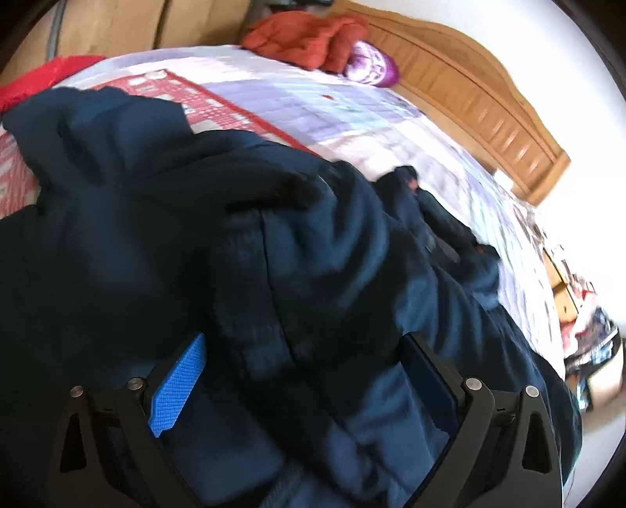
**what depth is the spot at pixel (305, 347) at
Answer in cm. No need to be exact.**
10

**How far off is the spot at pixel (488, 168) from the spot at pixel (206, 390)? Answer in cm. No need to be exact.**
182

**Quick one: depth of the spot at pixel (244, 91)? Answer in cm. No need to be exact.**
42

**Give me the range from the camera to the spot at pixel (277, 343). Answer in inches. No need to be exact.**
4

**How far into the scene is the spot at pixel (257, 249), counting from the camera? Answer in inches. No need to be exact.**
4

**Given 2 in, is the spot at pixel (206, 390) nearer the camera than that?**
no

